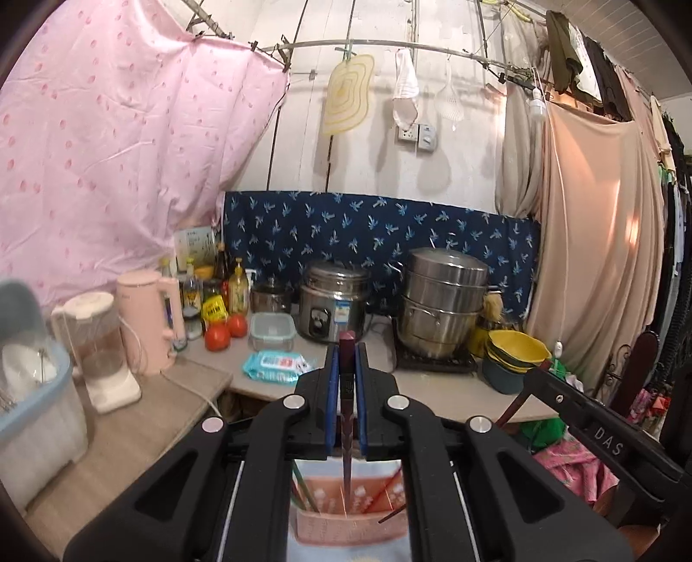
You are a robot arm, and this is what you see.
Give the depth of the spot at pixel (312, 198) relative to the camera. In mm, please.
That's 1074 mm.

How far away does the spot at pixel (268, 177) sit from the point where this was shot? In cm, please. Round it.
Somewhere near 118 cm.

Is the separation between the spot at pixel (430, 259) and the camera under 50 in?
Yes.

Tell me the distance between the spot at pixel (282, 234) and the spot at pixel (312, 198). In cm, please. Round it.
roughly 21 cm

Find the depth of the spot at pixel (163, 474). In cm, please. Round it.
4 cm, roughly.

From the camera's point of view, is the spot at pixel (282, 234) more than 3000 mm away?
No.

